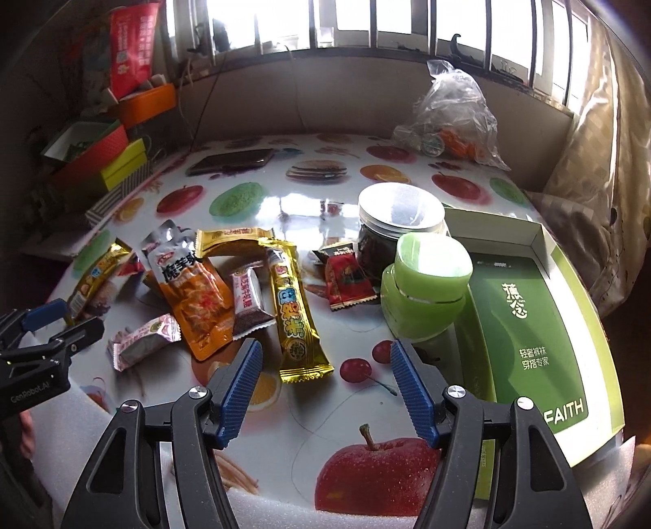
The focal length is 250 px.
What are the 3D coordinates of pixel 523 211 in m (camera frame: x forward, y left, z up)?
(0.286, -0.305, 0.100)

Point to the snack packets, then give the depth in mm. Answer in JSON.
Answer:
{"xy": [204, 301], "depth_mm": 185}

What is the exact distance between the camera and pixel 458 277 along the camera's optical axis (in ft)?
0.41

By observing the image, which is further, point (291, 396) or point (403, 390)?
point (291, 396)

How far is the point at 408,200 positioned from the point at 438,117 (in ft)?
1.07

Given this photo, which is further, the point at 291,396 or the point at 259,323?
the point at 259,323

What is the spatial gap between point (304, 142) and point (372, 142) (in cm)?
14.4

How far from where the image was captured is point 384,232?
0.567 feet

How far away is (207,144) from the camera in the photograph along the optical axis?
0.54 m

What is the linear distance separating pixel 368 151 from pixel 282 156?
0.524ft

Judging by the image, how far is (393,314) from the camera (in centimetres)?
15.7

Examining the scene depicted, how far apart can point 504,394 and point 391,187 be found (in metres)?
0.19

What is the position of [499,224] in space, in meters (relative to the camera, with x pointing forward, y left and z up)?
(0.219, -0.190, 0.057)

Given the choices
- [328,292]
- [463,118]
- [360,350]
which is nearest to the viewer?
[360,350]

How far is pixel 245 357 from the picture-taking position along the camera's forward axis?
10.0 centimetres

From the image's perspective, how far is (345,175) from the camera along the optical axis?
350mm

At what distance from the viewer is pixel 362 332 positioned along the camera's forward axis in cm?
17.7

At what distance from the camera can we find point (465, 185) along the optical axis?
33.6 centimetres
